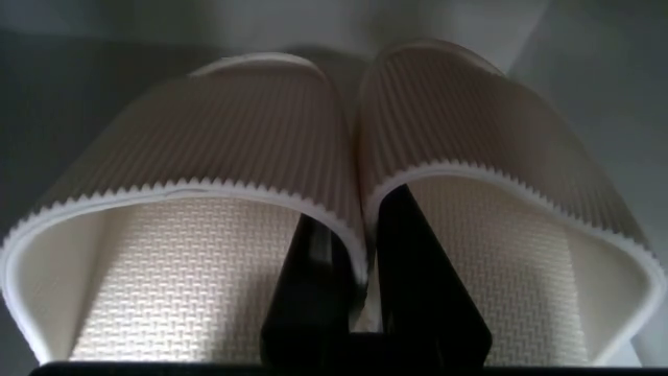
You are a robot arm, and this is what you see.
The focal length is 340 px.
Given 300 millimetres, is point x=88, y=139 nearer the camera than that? yes
